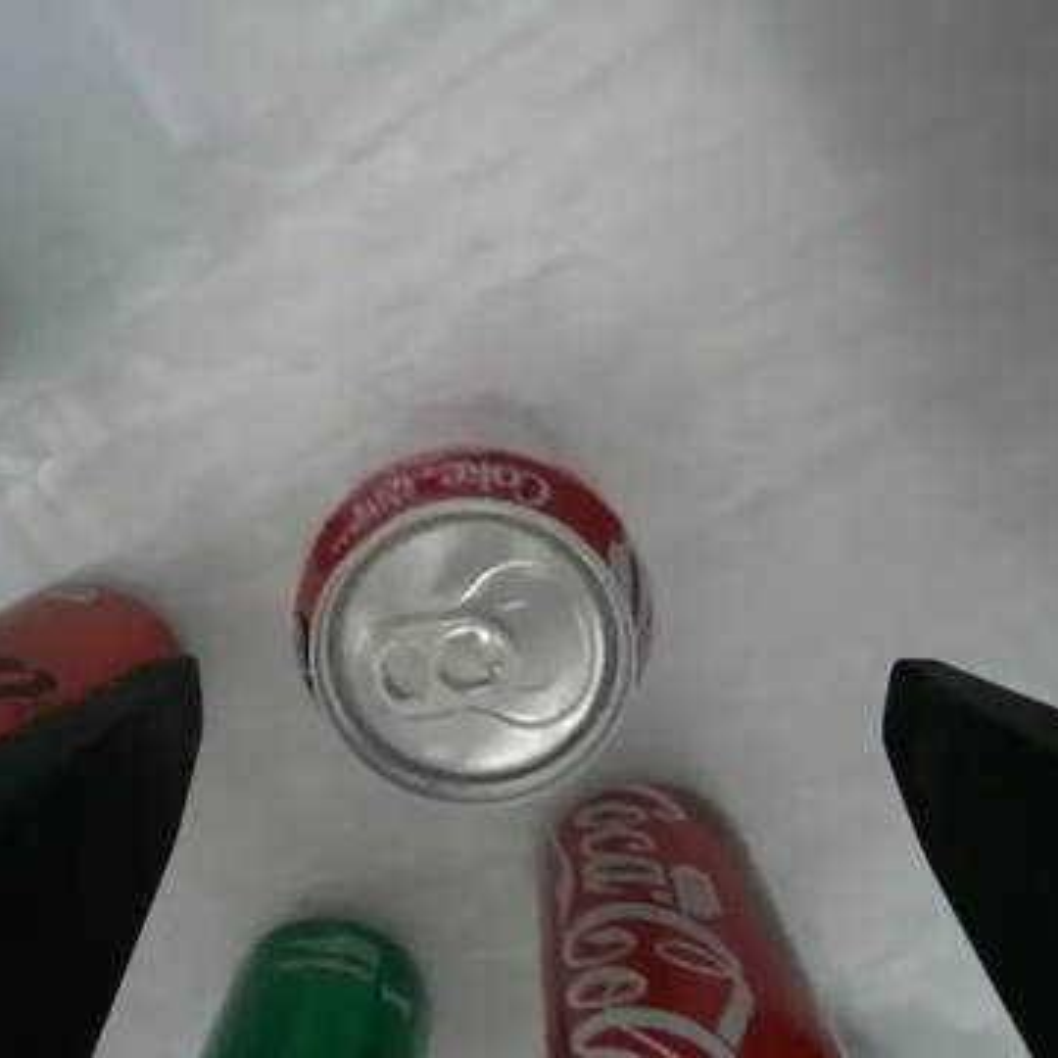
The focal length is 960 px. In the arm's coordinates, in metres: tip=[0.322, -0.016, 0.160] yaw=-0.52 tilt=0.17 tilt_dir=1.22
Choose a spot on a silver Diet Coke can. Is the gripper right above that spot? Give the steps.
Silver Diet Coke can: pixel (468, 589)
Spot straight below the gripper: (493, 601)
Gap right in the image ≈ -0.005 m
Gap up in the image ≈ 0.002 m
Image right, in the arm's axes = (cos(yaw), sin(yaw)) = (cos(-0.52), sin(-0.52)) = (0.868, -0.497)
Image up, in the arm's axes = (-sin(yaw), cos(yaw)) = (0.497, 0.868)
Move = gap right × image right + gap up × image up = -0.005 × (0.868, -0.497) + 0.002 × (0.497, 0.868) = (-0.003, 0.004) m
Target = tip + move = (0.322, -0.016) + (-0.003, 0.004) = (0.319, -0.012) m
Distance to move = √((-0.003)² + 0.004²) = 0.005 m
Lined up (within 0.02 m)? 0.005 < 0.02, so yes
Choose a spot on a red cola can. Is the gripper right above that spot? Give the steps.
Red cola can: pixel (19, 671)
Spot straight below the gripper: (493, 601)
Gap right in the image ≈ -0.105 m
Gap up in the image ≈ -0.029 m
Image right, in the arm's axes = (cos(yaw), sin(yaw)) = (cos(-0.52), sin(-0.52)) = (0.868, -0.497)
Image up, in the arm's axes = (-sin(yaw), cos(yaw)) = (0.497, 0.868)
Move = gap right × image right + gap up × image up = -0.105 × (0.868, -0.497) + (-0.029) × (0.497, 0.868) = (-0.106, 0.027) m
Target = tip + move = (0.322, -0.016) + (-0.106, 0.027) = (0.216, 0.011) m
Distance to move = √((-0.106)² + 0.027²) = 0.109 m
Lined up (within 0.02 m)? 0.109 ≥ 0.02, so no
